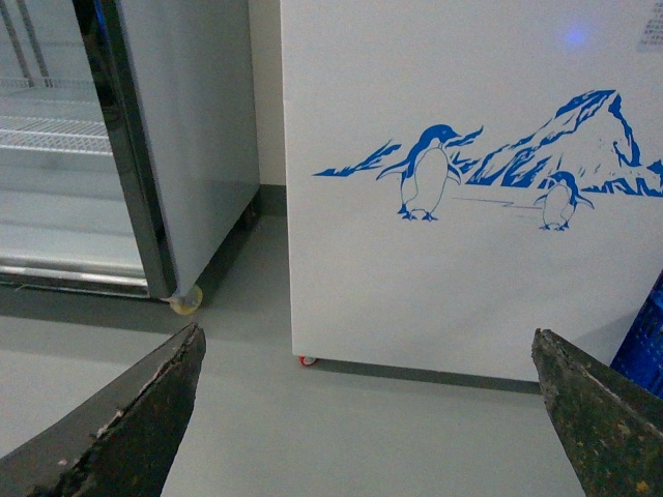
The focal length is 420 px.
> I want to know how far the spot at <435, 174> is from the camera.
51.7 centimeters
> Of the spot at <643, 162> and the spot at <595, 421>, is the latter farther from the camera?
Nope
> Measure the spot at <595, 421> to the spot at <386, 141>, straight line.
45.7 centimeters
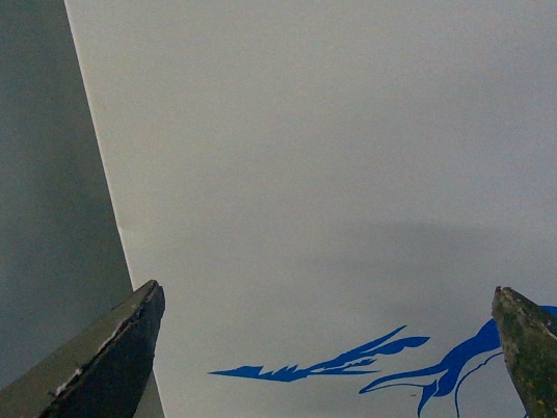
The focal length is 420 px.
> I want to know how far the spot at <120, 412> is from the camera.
8.2 centimeters
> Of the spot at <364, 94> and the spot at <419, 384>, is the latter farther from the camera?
Yep
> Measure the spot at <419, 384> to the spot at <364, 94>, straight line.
15.7 centimeters
